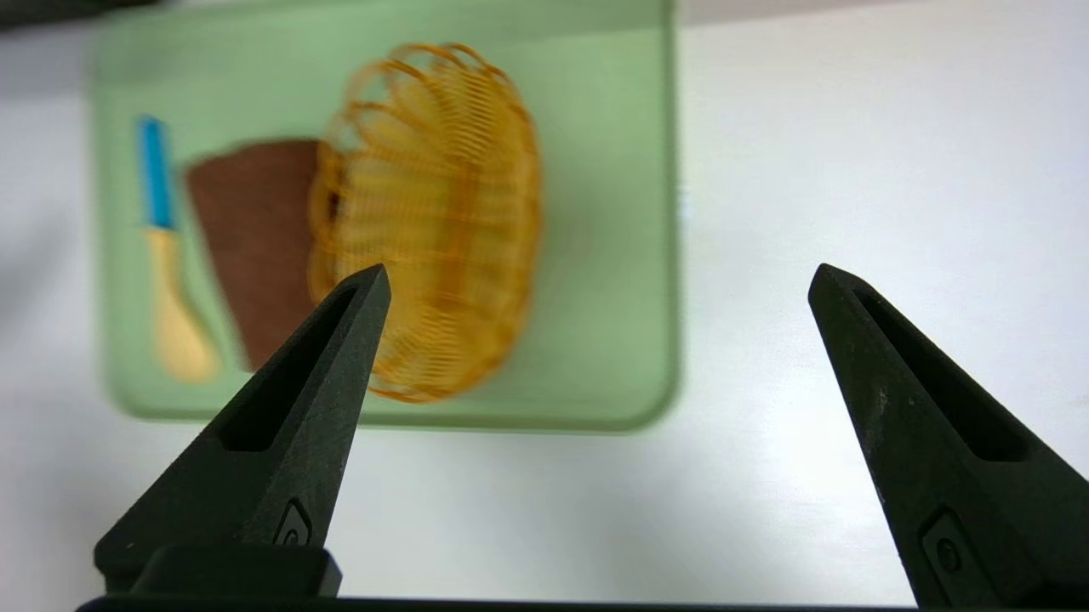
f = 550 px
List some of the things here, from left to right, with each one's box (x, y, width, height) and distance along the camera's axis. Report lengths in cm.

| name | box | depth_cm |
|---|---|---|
| green tray | [94, 0, 585, 431] | 31.7 |
| brown cloth | [186, 139, 131, 232] | 29.3 |
| yellow wicker basket | [310, 43, 230, 359] | 30.6 |

